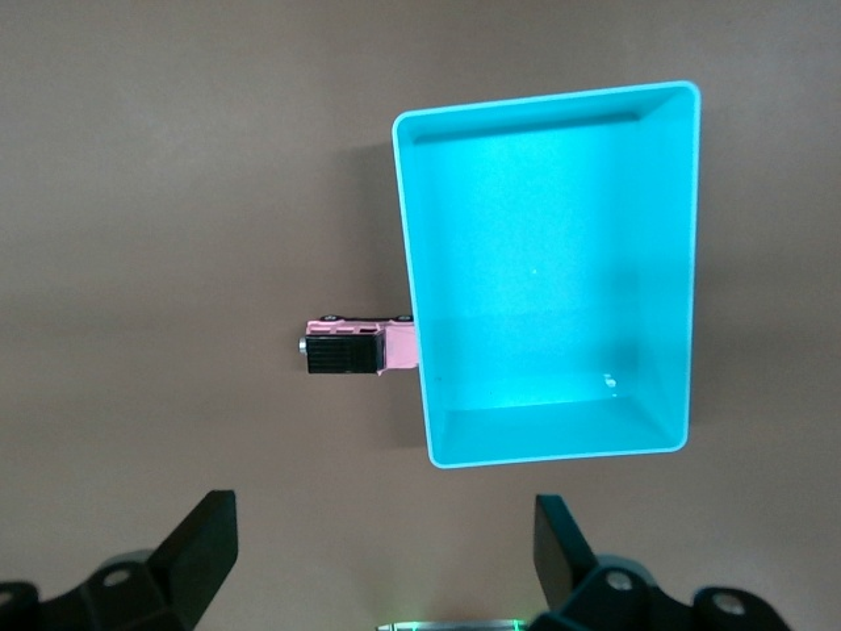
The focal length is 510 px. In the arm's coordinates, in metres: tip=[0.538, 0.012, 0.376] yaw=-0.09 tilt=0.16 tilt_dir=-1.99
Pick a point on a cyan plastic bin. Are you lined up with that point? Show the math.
Cyan plastic bin: at (547, 207)
Where the gripper would land: (426, 283)
Offset right in the picture ~ 0.123 m
Offset up in the picture ~ 0.071 m
Picture right, in the arm's axes = (cos(yaw), sin(yaw)) = (cos(-0.09), sin(-0.09)) = (0.996, -0.090)
Picture up, in the arm's axes = (-sin(yaw), cos(yaw)) = (0.090, 0.996)
Move = offset right * picture right + offset up * picture up = 0.123 * (0.996, -0.090) + 0.071 * (0.090, 0.996) = (0.129, 0.060) m
Target = tip + move = (0.538, 0.012) + (0.129, 0.060) = (0.667, 0.072) m
Distance to move = sqrt(0.129**2 + 0.060**2) = 0.142 m
Lined up (within 0.02 m)? 0.142 >= 0.02, so no
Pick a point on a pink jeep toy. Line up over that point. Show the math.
Pink jeep toy: at (339, 345)
Where the gripper would land: (426, 283)
Offset right in the picture ~ -0.089 m
Offset up in the picture ~ -0.061 m
Picture right, in the arm's axes = (cos(yaw), sin(yaw)) = (cos(-0.09), sin(-0.09)) = (0.996, -0.090)
Picture up, in the arm's axes = (-sin(yaw), cos(yaw)) = (0.090, 0.996)
Move = offset right * picture right + offset up * picture up = -0.089 * (0.996, -0.090) + (-0.061) * (0.090, 0.996) = (-0.094, -0.053) m
Target = tip + move = (0.538, 0.012) + (-0.094, -0.053) = (0.444, -0.041) m
Distance to move = sqrt((-0.094)**2 + (-0.053)**2) = 0.108 m
Already lined up (within 0.02 m)? 0.108 >= 0.02, so no
